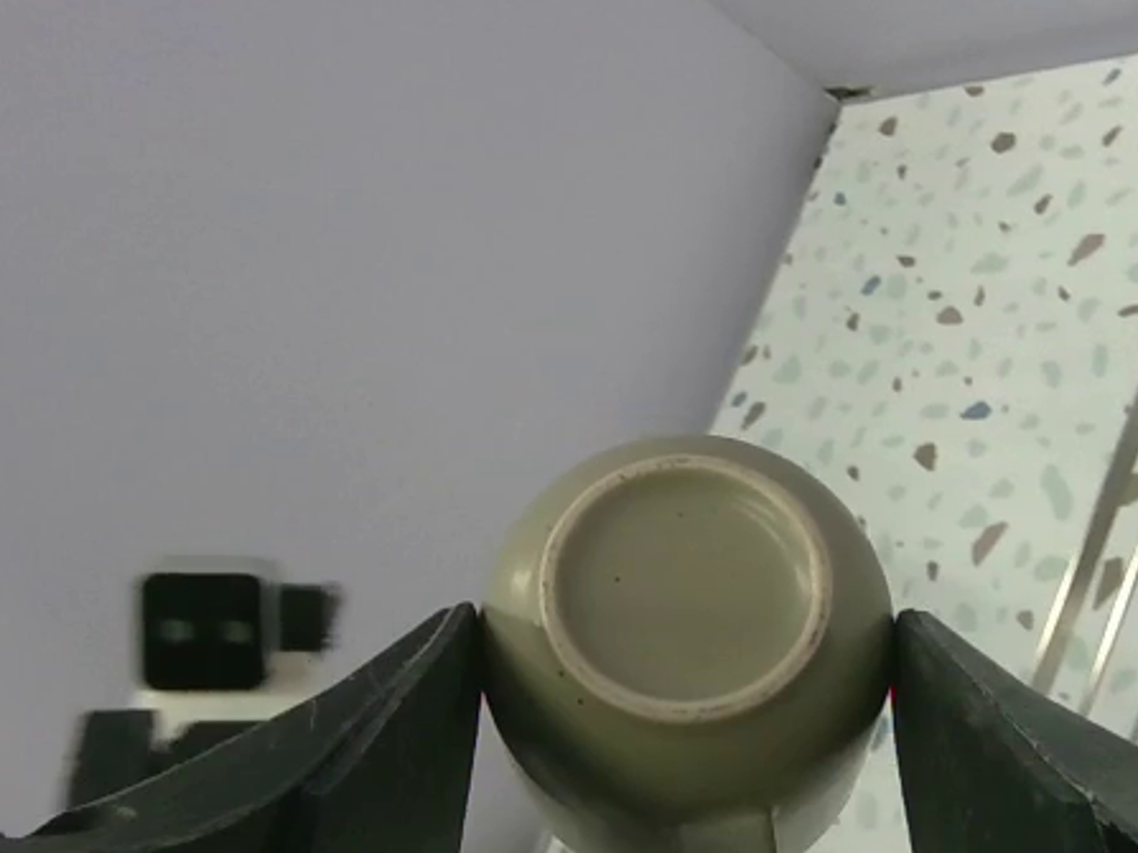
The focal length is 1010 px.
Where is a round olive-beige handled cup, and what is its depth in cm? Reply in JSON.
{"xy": [683, 589], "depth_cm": 13.4}
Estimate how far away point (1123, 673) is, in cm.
44.5
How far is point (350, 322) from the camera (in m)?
0.650
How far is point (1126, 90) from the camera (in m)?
0.546
